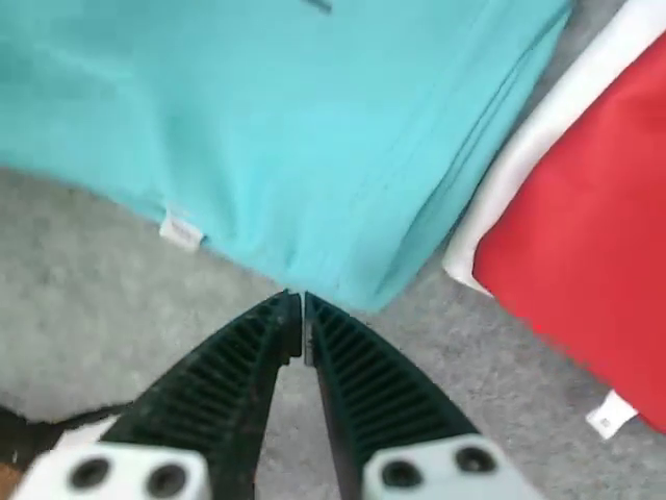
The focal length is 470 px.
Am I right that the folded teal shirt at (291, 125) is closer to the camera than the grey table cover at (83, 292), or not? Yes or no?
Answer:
Yes.
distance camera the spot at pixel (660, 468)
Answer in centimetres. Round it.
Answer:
24 centimetres.
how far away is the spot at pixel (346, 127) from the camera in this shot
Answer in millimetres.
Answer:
161 millimetres.
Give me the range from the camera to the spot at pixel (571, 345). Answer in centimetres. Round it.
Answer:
15 centimetres.
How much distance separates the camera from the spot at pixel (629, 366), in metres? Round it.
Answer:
0.16 metres.
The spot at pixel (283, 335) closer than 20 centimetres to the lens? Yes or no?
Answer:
Yes.
